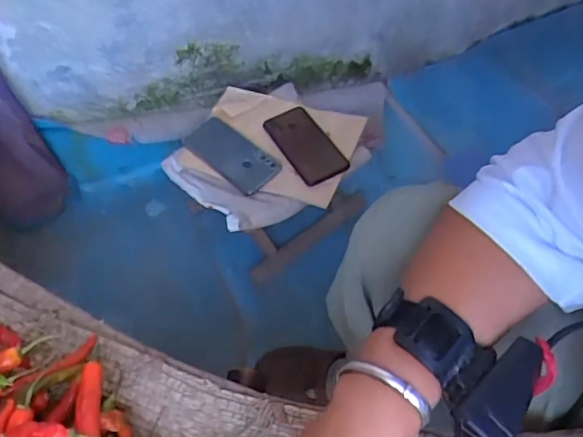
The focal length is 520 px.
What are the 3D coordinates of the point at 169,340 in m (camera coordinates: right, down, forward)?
(-0.212, 0.211, 0.901)

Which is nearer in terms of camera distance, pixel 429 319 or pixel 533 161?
pixel 429 319

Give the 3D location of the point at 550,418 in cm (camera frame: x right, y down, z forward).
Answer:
(19.5, 15.1, 39.5)

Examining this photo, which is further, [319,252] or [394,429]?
[319,252]

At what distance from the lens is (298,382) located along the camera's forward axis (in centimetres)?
74.7

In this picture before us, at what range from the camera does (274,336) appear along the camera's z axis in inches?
36.13

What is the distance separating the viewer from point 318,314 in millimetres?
912

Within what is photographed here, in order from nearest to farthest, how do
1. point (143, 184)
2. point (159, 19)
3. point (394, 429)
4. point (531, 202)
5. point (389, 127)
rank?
1. point (394, 429)
2. point (531, 202)
3. point (159, 19)
4. point (143, 184)
5. point (389, 127)

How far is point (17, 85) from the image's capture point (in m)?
0.808

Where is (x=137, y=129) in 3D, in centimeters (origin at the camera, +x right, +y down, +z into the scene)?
(-28.4, -16.5, 96.0)

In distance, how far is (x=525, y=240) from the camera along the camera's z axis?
334mm

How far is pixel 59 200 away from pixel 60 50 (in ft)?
0.931

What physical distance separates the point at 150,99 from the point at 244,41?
20.3 cm

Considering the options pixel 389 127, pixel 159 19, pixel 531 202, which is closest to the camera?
pixel 531 202

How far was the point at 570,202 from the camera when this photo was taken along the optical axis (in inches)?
12.63

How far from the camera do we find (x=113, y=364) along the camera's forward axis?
45.4 cm

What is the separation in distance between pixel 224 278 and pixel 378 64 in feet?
1.956

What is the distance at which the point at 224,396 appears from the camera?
0.432 meters

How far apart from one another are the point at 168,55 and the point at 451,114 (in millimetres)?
678

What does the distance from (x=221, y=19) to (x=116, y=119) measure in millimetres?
257

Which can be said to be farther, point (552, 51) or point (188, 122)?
point (552, 51)

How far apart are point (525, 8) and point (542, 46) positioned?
9.7cm

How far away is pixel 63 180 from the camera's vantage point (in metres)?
0.946
